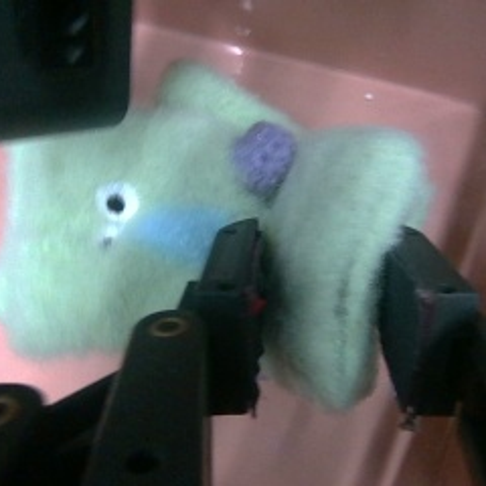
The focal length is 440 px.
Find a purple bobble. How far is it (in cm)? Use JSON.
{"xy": [264, 146], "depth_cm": 10.2}
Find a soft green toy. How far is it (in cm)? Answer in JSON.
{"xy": [128, 191], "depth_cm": 9.9}
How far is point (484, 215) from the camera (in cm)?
13.9
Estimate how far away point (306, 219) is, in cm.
9.3
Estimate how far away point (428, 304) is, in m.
0.070
